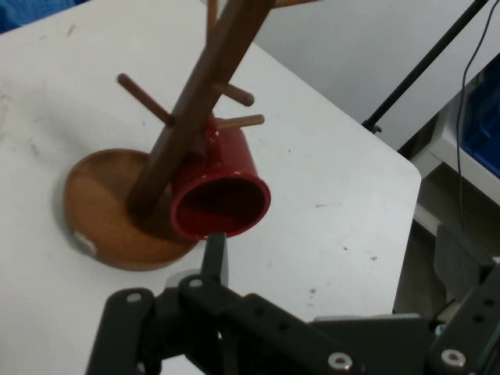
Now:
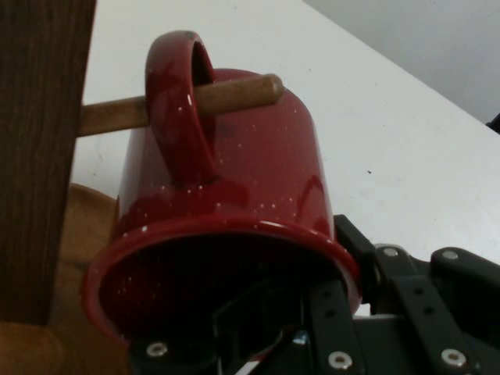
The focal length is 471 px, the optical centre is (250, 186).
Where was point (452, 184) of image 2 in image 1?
[334, 161]
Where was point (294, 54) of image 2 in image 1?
[244, 76]
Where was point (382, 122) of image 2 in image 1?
[296, 122]
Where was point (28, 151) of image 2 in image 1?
[181, 139]
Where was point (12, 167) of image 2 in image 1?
[173, 144]
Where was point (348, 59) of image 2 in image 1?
[276, 80]
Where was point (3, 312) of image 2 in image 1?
[135, 206]
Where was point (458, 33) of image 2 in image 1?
[351, 56]
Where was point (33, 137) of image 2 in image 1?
[185, 134]
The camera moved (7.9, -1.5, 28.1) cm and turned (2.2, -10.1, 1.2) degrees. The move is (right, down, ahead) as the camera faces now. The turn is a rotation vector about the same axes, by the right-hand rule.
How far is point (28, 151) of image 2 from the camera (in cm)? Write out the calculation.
Match in image 1: (181, 139)
Lens distortion: small
Without the rotation = (181, 139) rotated by (-2.2, 10.1, -1.2) degrees = (264, 158)
Parallax in x = 264 − 28 = 236 px
Pixels from centre = 264 − 250 = 14 px
Depth = (focal length × move right − pixels from centre × move ahead) / parallax = (471 × 7.9 − 14 × 28.1) / 236 = (3720.9 − 393.4) / 236 = 3327.5 / 236 = 14.1 cm
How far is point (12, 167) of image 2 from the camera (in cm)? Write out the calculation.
Match in image 1: (173, 144)
Lens distortion: small
Without the rotation = (173, 144) rotated by (-2.2, 10.1, -1.2) degrees = (256, 163)
Parallax in x = 256 − 12 = 244 px
Pixels from centre = 256 − 250 = 6 px
Depth = (focal length × move right − pixels from centre × move ahead) / parallax = (471 × 7.9 − 6 × 28.1) / 244 = (3720.9 − 168.6) / 244 = 3552.3 / 244 = 14.6 cm
